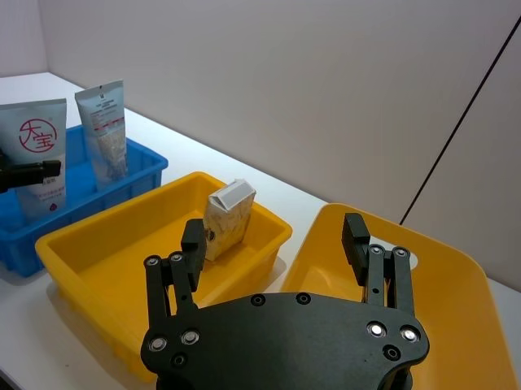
[INFO] est. length of the white-and-orange carton at (226, 211): 11.0 centimeters
[INFO] sensor-to-white-and-orange carton at (226, 211) distance: 37.5 centimeters
